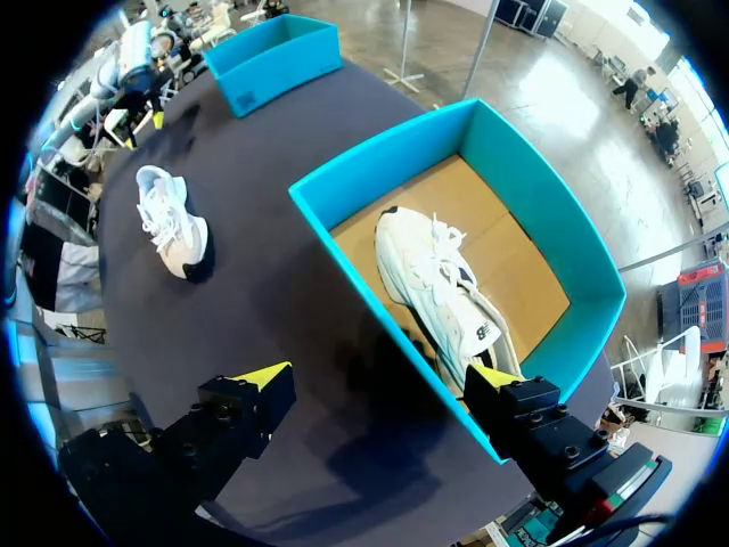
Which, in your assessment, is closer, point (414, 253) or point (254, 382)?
point (254, 382)

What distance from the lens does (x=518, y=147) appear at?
0.26 metres

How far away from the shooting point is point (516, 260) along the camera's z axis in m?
0.35

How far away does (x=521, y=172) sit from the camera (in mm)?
289

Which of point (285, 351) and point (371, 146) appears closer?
point (371, 146)

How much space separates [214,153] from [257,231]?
0.885 ft

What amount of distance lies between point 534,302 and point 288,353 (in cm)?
40.3

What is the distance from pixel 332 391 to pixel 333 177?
0.29 m

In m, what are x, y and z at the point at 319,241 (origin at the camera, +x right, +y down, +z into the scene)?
(-0.094, -0.060, 0.357)

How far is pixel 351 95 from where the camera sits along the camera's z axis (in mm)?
420

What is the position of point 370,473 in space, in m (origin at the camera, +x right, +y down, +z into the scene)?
(-0.016, 0.311, 0.294)

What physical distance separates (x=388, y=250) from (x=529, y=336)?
27.2cm

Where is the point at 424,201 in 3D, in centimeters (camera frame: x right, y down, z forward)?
(7.0, -12.7, 36.7)

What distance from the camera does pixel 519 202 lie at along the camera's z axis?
1.088ft

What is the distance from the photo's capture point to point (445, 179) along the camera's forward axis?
37.4 centimetres

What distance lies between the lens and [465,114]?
27.4cm

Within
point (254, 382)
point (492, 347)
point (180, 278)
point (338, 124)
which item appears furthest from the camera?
point (338, 124)

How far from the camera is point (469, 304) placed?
0.25 metres

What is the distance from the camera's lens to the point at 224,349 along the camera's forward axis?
1.059 ft

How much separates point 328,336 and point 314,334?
2.1 cm

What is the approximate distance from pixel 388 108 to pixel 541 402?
0.54 m

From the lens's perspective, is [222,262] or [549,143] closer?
[222,262]

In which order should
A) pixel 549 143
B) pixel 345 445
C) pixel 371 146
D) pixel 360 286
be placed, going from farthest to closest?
pixel 549 143 > pixel 345 445 > pixel 371 146 > pixel 360 286
